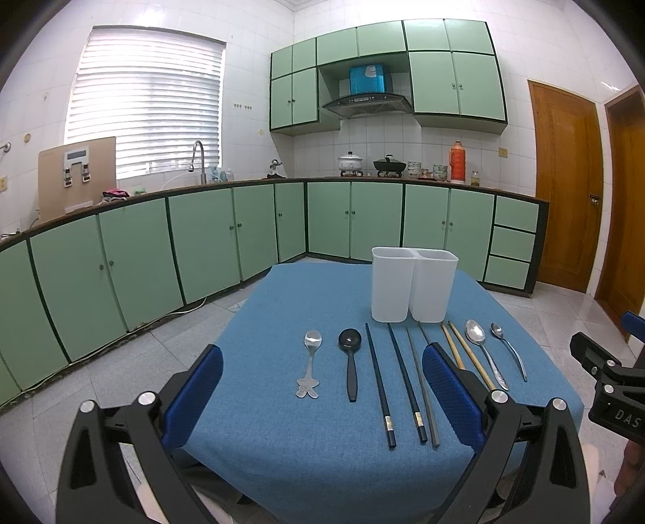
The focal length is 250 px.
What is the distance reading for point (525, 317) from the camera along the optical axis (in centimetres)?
123.7

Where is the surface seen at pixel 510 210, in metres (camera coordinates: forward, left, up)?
(1.374, -1.377, 0.468)

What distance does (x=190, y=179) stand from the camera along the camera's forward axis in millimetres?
1714

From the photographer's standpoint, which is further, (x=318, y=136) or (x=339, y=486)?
(x=318, y=136)

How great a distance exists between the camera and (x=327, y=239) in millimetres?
2313

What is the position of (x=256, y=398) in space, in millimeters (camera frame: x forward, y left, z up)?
(270, 80, -154)

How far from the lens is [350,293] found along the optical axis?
0.545m

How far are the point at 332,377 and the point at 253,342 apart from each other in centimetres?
14.5

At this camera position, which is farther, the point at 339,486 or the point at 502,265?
the point at 502,265

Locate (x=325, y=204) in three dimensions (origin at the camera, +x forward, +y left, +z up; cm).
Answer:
(220.0, -3.4, 63.2)

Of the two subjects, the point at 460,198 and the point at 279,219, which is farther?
the point at 279,219

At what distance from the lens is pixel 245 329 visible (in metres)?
0.414

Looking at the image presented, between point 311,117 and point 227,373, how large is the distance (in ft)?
7.914

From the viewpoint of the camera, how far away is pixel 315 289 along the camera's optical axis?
0.567 metres

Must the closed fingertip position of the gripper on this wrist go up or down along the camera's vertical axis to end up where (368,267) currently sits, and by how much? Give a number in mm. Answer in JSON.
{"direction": "up", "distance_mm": 55}

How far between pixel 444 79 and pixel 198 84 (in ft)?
6.786

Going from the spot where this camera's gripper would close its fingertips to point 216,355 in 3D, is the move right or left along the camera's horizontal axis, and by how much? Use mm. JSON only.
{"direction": "left", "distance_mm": 47}

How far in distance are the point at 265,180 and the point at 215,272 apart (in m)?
0.804

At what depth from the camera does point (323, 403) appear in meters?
0.268

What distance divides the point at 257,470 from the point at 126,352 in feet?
4.258

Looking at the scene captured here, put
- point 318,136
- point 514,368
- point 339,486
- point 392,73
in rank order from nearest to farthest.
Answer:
point 339,486, point 514,368, point 392,73, point 318,136

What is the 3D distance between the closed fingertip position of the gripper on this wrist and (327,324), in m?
0.306

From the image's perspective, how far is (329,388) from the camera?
290 mm

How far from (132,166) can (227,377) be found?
184.3 cm

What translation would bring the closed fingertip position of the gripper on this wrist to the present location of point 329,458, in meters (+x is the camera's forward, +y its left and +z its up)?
(0.065, -0.007, -0.148)

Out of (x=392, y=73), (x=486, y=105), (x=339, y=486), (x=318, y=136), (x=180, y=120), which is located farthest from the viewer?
(x=318, y=136)

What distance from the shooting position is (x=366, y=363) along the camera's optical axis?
0.334 metres
